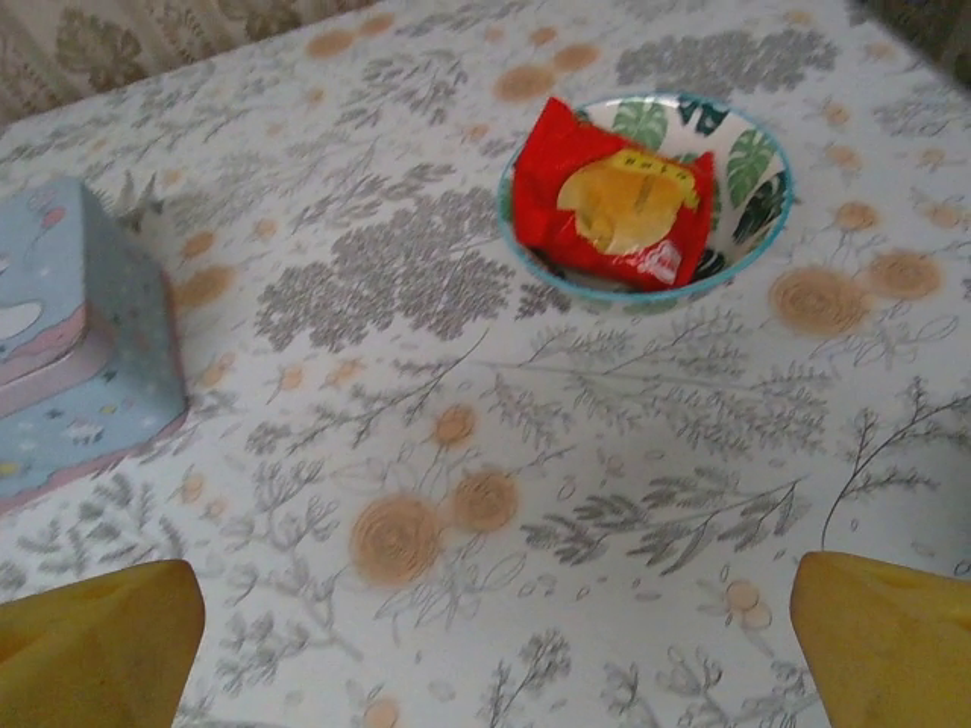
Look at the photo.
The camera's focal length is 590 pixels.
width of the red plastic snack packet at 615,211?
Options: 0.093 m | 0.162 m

0.093 m

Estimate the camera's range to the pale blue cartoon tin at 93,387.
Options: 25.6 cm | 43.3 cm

25.6 cm

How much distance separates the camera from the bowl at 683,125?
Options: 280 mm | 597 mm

280 mm

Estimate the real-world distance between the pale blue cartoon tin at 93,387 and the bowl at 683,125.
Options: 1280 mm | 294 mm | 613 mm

294 mm

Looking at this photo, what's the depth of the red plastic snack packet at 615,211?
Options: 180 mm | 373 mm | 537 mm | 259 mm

259 mm

